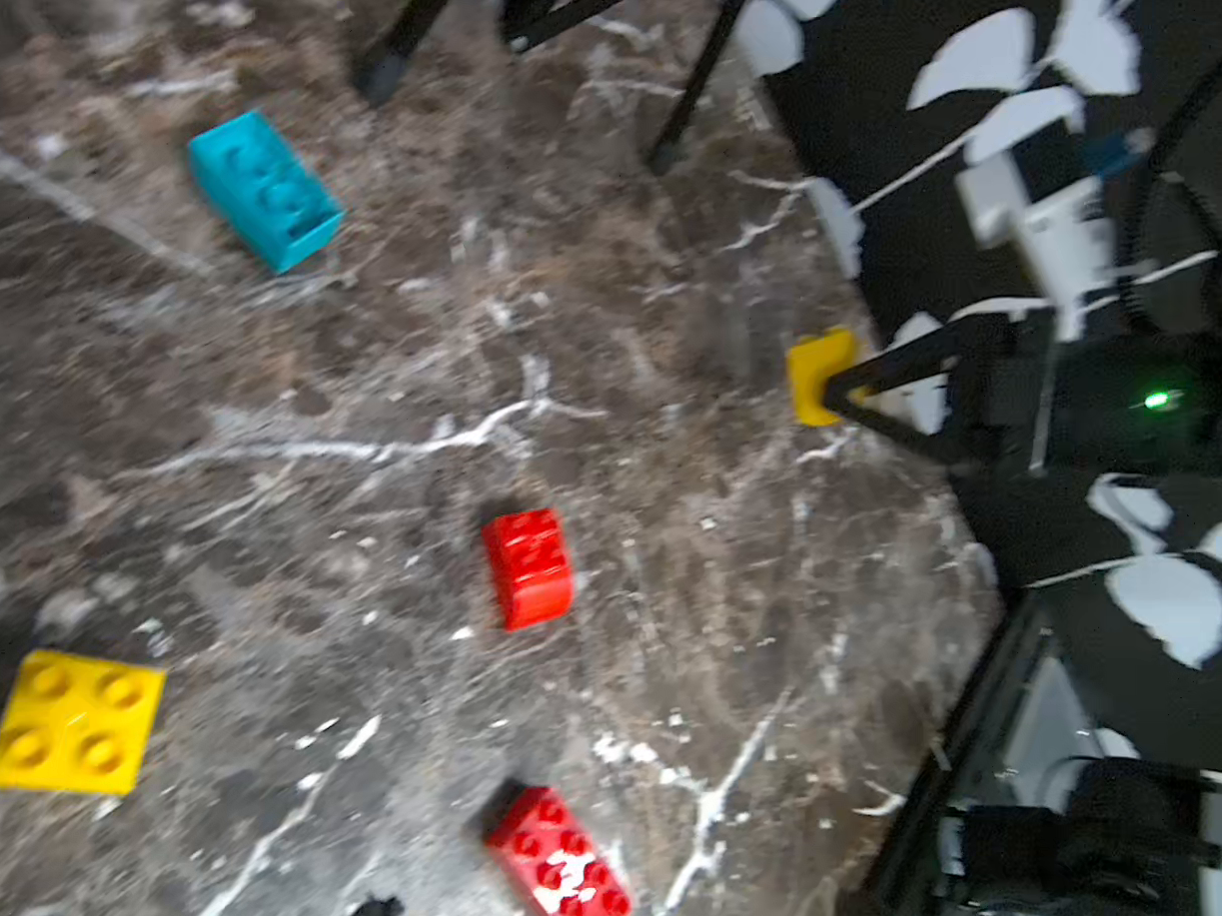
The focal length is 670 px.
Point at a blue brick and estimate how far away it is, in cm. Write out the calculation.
Location: (275, 204)
Opposite edges: (226, 219), (297, 159)
Apparent size = sqrt((297 - 226)^2 + (219 - 159)^2) = 93 px
Actual size: about 3.7 cm
Distance = focal length * actual size / apparent size = 670 * 3.7 / 93 = 26.7 cm
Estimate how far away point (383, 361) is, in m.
0.305
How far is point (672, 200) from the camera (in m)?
0.472
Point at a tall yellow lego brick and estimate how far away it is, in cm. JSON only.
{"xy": [81, 707], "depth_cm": 18.2}
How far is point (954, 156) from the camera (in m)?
0.595
